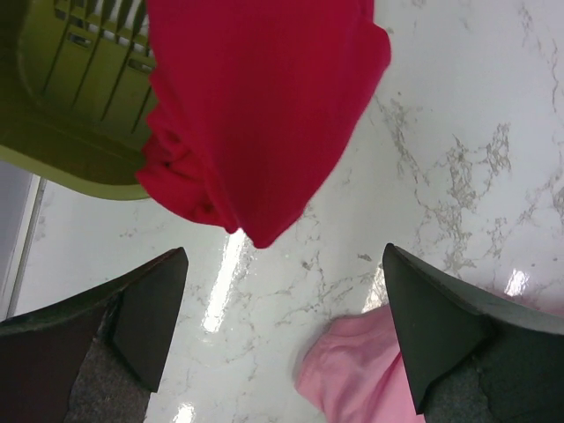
Input: Is the gripper to the left or right of the pink cloth near [353, 378] in the image?
A) right
B) left
Output: B
Input: In this image, would the pink cloth near [353, 378] be right or left of the olive-green plastic basket near [77, 62]?
A) right
B) left
Output: A
Input: If the olive-green plastic basket near [77, 62] were slid to the pink cloth near [353, 378], which way would it move in the image, down or up?
A) up
B) down
Output: B
